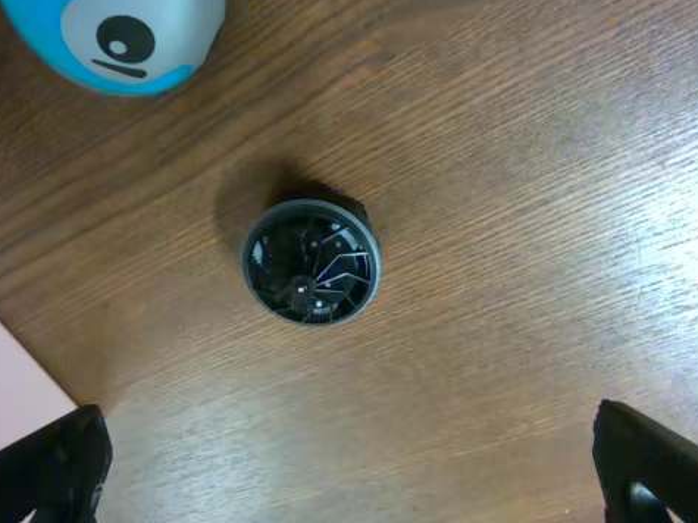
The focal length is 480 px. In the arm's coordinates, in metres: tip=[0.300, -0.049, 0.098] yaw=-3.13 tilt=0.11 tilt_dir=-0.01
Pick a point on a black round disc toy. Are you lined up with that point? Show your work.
Black round disc toy: at (310, 257)
Going straight down, the gripper lands at: (365, 255)
Gap right in the picture ≈ -0.020 m
Gap up in the picture ≈ -0.001 m
Picture right, in the arm's axes = (cos(yaw), sin(yaw)) = (cos(-3.13), sin(-3.13)) = (-1.000, -0.012)
Picture up, in the arm's axes = (-sin(yaw), cos(yaw)) = (0.012, -1.000)
Move = gap right × picture right + gap up × picture up = -0.020 × (-1.000, -0.012) + (-0.001) × (0.012, -1.000) = (0.020, 0.001) m
New position = tip + move = (0.300, -0.049) + (0.020, 0.001) = (0.320, -0.048) m
Distance to move = √(0.020² + 0.001²) = 0.02002 m
Lined up (within 0.02 m)? 0.02002 ≥ 0.02, so no
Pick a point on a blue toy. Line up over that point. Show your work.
Blue toy: at (125, 43)
Going straight down, the gripper lands at: (365, 255)
Gap right in the picture ≈ -0.061 m
Gap up in the picture ≈ 0.071 m
Picture right, in the arm's axes = (cos(yaw), sin(yaw)) = (cos(-3.13), sin(-3.13)) = (-1.000, -0.012)
Picture up, in the arm's axes = (-sin(yaw), cos(yaw)) = (0.012, -1.000)
Move = gap right × picture right + gap up × picture up = -0.061 × (-1.000, -0.012) + 0.071 × (0.012, -1.000) = (0.062, -0.070) m
New position = tip + move = (0.300, -0.049) + (0.062, -0.070) = (0.362, -0.119) m
Distance to move = √(0.062² + (-0.070)²) = 0.094 m
Lined up to begin with (within 0.02 m)? 0.094 ≥ 0.02, so no
